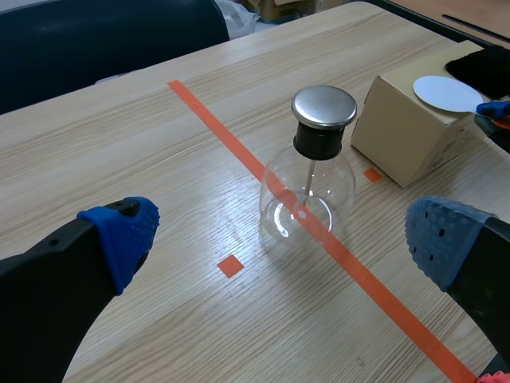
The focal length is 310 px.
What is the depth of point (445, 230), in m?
0.09
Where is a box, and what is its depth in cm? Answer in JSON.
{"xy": [398, 136], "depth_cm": 35.6}
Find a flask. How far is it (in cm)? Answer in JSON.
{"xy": [307, 192], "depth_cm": 27.8}
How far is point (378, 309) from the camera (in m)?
0.29
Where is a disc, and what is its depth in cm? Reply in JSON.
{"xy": [448, 91], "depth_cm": 33.2}
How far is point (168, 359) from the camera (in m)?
0.26
